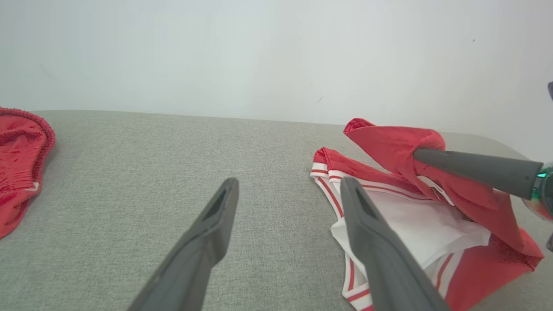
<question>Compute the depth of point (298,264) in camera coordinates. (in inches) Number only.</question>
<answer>8.6</answer>
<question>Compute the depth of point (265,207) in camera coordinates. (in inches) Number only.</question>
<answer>10.6</answer>
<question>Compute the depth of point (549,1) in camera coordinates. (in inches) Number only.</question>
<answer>24.3</answer>
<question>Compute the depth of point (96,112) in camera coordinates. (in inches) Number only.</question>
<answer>17.5</answer>
